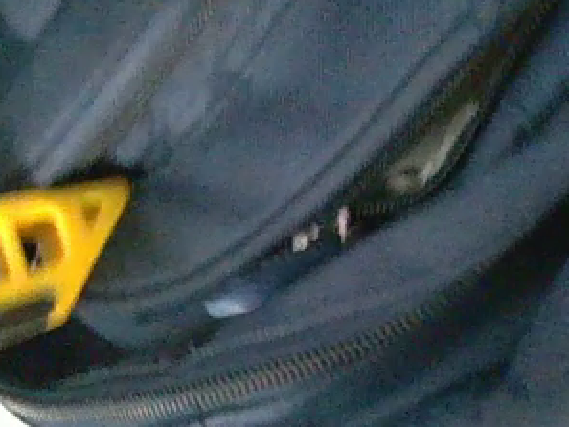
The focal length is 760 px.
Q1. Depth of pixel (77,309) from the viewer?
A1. Approximately 17.0 cm.

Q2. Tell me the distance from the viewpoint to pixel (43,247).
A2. Approximately 16.0 cm.

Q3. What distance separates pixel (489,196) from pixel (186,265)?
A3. Approximately 6.3 cm.

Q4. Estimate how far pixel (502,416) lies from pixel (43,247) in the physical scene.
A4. Approximately 10.0 cm.

